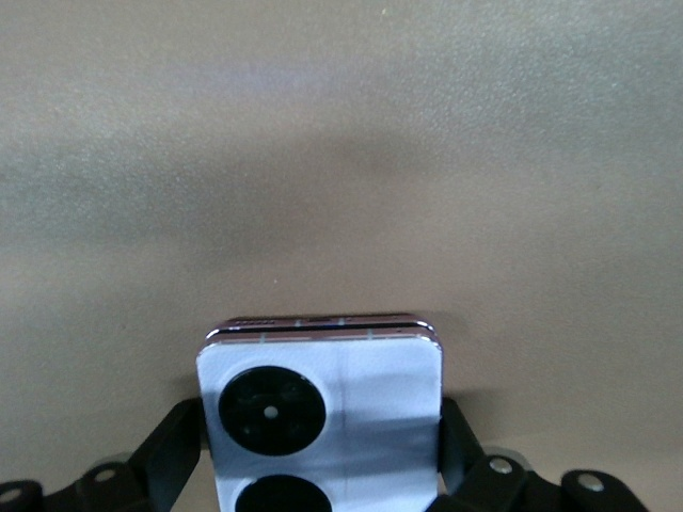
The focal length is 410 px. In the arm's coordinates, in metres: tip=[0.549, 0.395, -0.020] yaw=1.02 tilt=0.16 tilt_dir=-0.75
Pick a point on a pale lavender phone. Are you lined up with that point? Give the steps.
Pale lavender phone: at (320, 412)
Where the gripper would land: (316, 407)
Gap right in the picture ~ 0.005 m
Gap up in the picture ~ 0.023 m
Picture right, in the arm's axes = (cos(yaw), sin(yaw)) = (cos(1.02), sin(1.02)) = (0.523, 0.852)
Picture up, in the arm's axes = (-sin(yaw), cos(yaw)) = (-0.852, 0.523)
Move = gap right * picture right + gap up * picture up = 0.005 * (0.523, 0.852) + 0.023 * (-0.852, 0.523) = (-0.017, 0.016) m
New position = tip + move = (0.549, 0.395) + (-0.017, 0.016) = (0.532, 0.411) m
Length of the move = sqrt((-0.017)**2 + 0.016**2) = 0.023 m
Lined up (within 0.02 m)? 0.023 >= 0.02, so no
